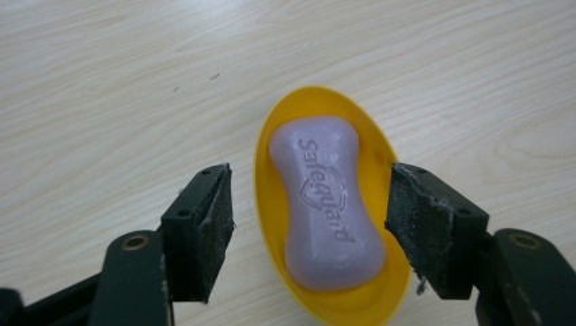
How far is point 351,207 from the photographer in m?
0.147

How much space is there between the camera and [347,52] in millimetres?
237

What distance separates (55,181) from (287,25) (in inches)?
8.71

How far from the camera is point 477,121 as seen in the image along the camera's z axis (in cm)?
21.4

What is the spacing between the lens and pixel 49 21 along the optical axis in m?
0.267

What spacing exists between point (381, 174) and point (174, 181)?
0.145 metres

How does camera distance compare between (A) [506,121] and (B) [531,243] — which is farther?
(A) [506,121]

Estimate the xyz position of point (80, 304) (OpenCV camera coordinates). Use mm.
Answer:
(-45, 30, 63)

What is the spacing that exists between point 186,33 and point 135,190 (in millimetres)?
140

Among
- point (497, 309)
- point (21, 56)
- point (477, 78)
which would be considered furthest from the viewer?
point (21, 56)

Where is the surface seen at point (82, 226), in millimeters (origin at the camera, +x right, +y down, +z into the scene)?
(-149, 45, 211)

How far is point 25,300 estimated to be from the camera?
19.9 cm

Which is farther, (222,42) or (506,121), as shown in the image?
(222,42)

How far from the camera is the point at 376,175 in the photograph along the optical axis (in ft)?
0.556

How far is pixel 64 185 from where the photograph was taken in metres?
0.221

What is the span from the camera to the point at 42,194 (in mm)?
220

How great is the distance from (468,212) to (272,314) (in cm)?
15.3

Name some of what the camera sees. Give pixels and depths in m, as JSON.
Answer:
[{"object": "yellow oval dish", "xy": [379, 154], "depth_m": 0.167}]
